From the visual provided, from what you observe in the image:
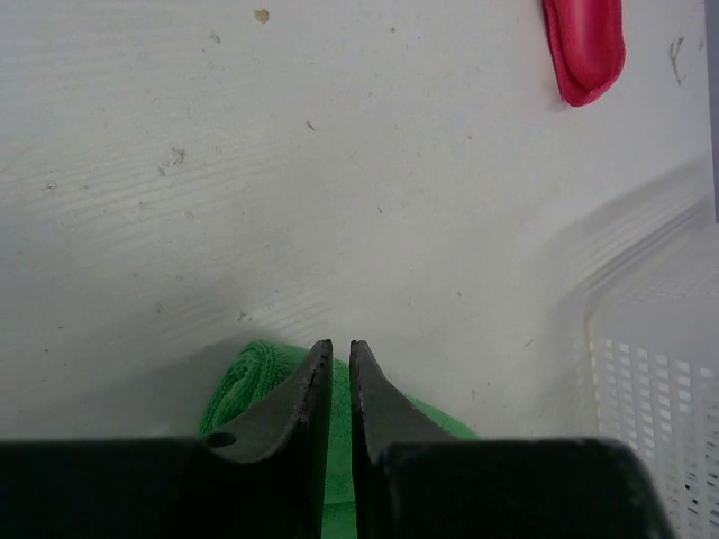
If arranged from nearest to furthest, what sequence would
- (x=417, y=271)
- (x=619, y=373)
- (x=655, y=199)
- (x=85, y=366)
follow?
(x=85, y=366), (x=417, y=271), (x=619, y=373), (x=655, y=199)

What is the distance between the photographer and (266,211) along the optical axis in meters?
0.19

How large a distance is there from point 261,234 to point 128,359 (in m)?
0.07

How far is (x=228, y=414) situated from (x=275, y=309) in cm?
4.7

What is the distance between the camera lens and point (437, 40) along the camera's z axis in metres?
0.24

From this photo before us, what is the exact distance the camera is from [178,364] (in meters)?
0.17

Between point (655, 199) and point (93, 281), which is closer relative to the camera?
point (93, 281)

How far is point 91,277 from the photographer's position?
0.15 meters

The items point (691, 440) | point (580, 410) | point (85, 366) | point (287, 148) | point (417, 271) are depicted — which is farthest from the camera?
point (580, 410)

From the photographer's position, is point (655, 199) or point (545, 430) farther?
point (655, 199)

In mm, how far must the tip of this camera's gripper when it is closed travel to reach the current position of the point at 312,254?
64

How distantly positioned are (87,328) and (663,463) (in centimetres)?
37.3

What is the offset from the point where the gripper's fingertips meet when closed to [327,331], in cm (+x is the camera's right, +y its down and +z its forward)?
(-1.0, 0.3, 5.9)

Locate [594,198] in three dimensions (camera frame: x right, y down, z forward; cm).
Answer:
(18.4, -6.0, 35.0)

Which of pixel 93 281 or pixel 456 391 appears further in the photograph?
pixel 456 391

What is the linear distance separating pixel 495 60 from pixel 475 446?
0.29 metres

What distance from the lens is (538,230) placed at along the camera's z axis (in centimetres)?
30.6

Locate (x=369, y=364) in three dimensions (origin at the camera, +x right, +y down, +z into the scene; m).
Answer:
(0.001, 0.024, 0.117)

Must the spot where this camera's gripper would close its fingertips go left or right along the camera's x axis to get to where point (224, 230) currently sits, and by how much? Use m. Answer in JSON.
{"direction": "left", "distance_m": 0.049}

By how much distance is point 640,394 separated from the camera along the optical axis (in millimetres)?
315

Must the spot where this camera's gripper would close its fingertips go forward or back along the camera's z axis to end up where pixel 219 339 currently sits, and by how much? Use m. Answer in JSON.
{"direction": "forward", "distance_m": 0.029}

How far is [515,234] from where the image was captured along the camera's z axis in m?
0.29

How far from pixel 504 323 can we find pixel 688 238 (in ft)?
1.09

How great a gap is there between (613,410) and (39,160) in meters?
0.39

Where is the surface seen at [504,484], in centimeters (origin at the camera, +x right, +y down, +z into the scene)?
(1.0, 1.5, 3.2)

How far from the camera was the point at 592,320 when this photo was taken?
34.7 cm

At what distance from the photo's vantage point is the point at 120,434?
0.515 ft
